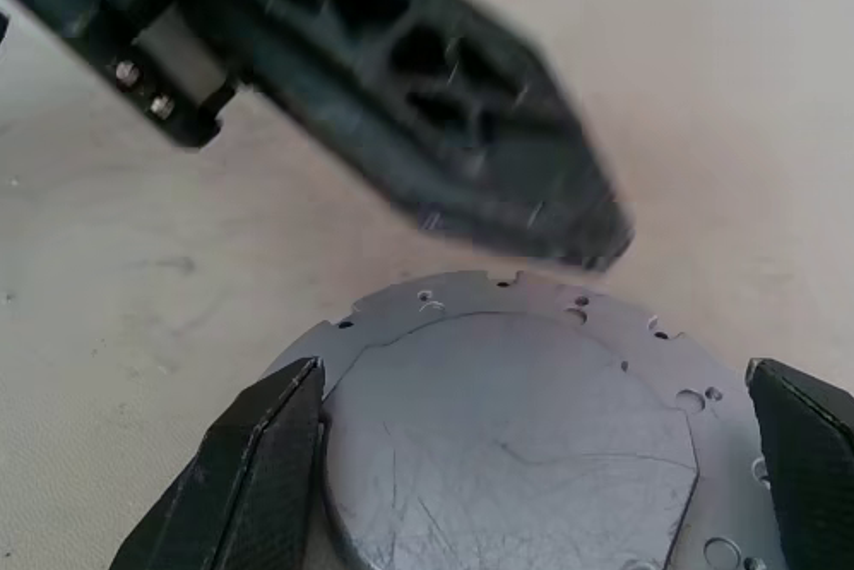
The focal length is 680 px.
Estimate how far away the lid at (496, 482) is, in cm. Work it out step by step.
Physical span ≈ 6.2 cm
Opposite edges: (324, 482), (769, 482)
Span in pixels = 769 − 324 = 445 px
Distance from the camera = focal length × physical span / span in pixels = 680 × 6.2 / 445 = 9.5 cm
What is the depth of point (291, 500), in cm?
8.6
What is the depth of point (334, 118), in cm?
9.2
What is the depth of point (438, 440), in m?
0.096
